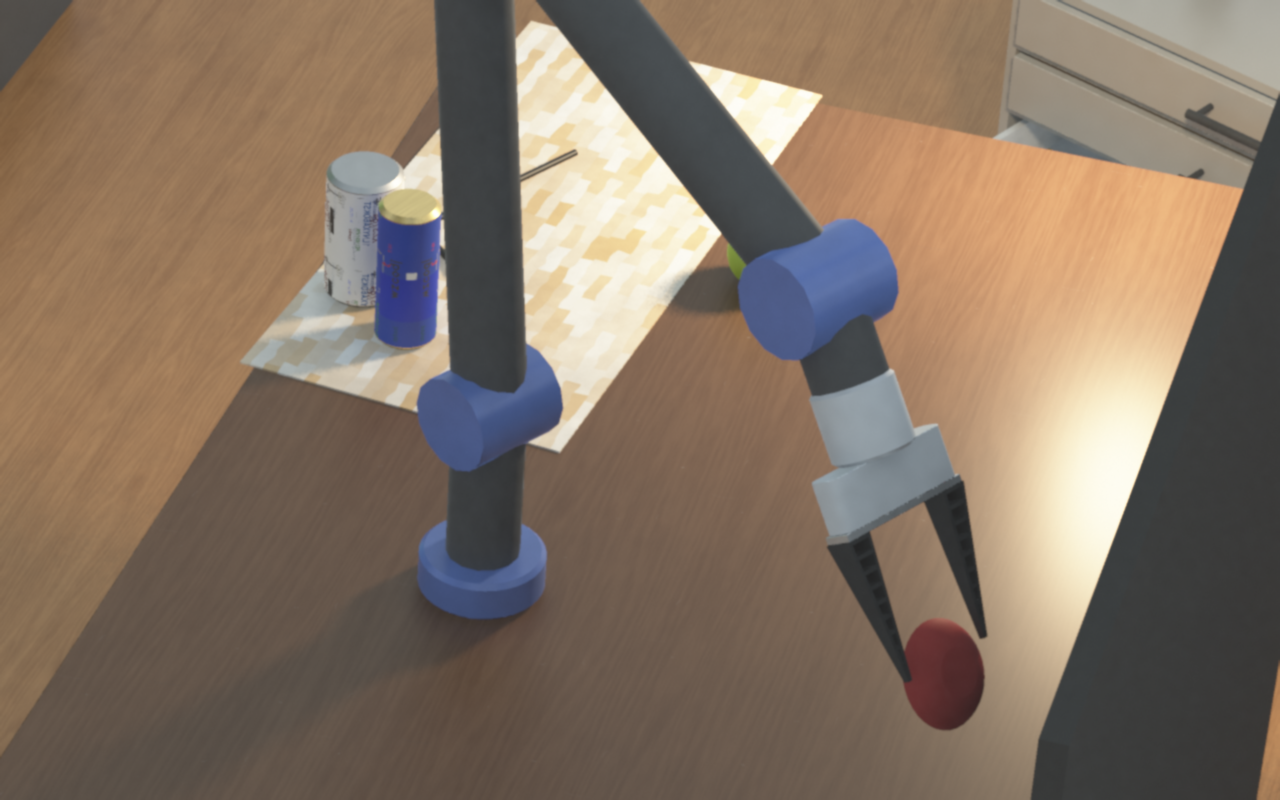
If I'm looking through this camera, how far away is point (316, 227) in cm?
Around 581cm.
How far away does the can at (355, 223) sit from the point where this was shot in cm?
Around 424cm.
Which sits further from the lens, point (818, 465) or the bowl at (944, 674)?
Point (818, 465).
If you stretched a string from the bowl at (944, 674) straight to the can at (355, 223), how long would it be in cm?
Around 89cm.
Range to point (967, 70) in cm?
Around 619cm.
